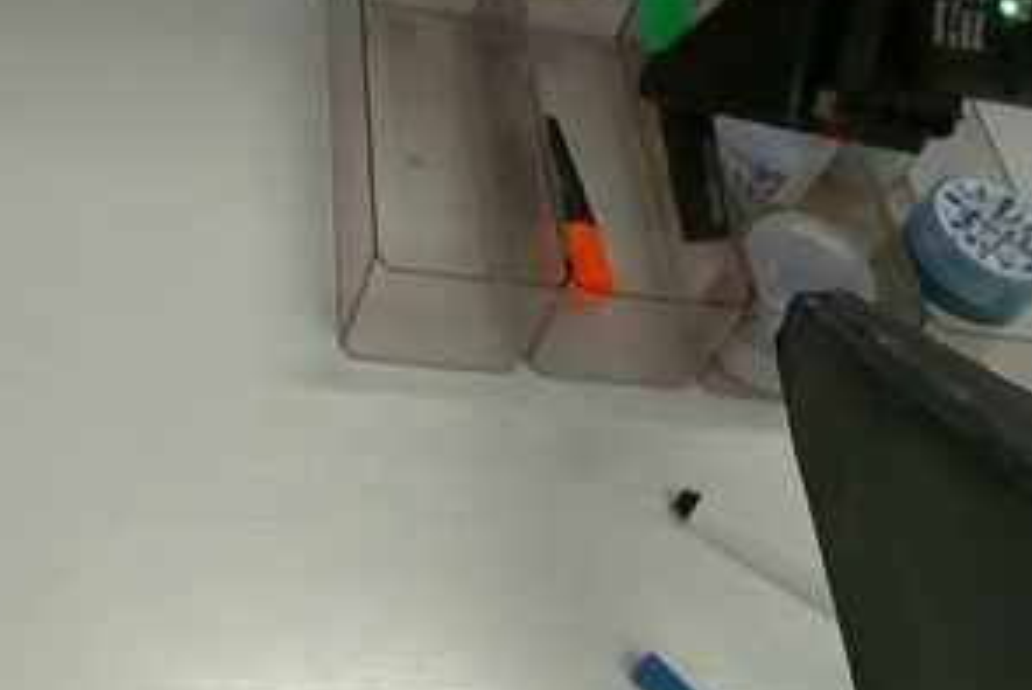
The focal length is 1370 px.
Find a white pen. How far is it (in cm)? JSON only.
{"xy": [760, 551], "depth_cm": 53.3}
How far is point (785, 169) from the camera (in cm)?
63.1
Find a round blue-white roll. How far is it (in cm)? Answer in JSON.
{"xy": [981, 243], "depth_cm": 58.6}
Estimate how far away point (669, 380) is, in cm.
57.6
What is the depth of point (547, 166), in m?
0.581
